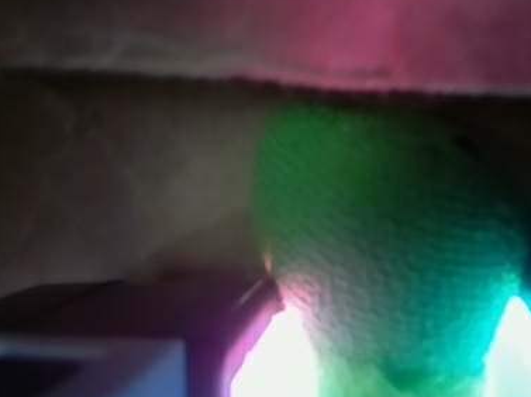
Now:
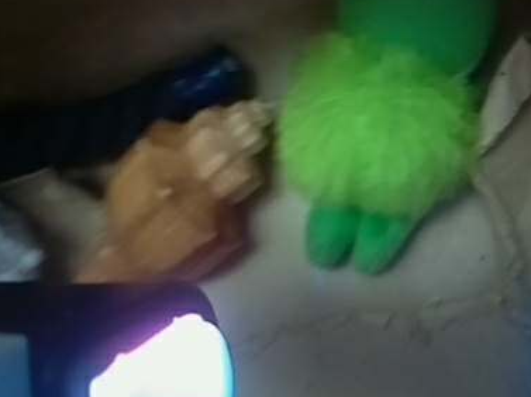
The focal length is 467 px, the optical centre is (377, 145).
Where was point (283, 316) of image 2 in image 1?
out of view
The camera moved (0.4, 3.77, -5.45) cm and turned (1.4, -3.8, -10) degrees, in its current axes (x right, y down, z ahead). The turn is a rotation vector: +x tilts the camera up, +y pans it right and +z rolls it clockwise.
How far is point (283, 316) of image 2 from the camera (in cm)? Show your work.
In image 1: out of view, so can't triangulate
Estimated depth ≈ 12.1 cm
